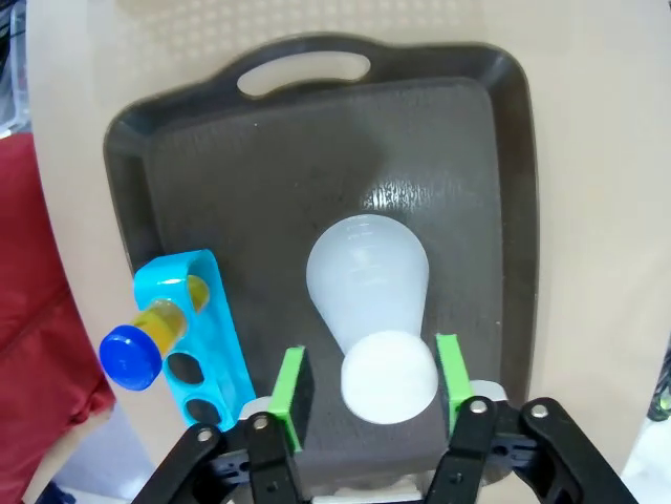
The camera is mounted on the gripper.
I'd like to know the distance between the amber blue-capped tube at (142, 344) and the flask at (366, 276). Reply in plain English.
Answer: That's roughly 11.9 cm.
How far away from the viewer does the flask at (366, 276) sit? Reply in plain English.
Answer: Close to 19.1 cm.
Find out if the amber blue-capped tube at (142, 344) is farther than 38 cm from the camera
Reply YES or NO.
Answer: NO
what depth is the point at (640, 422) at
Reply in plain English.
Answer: It's about 34.6 cm away.
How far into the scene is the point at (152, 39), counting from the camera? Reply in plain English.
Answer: That's 22.1 cm.
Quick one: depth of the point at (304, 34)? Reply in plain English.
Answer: Close to 22.5 cm.
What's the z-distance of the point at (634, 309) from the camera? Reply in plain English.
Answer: That's 29.3 cm.
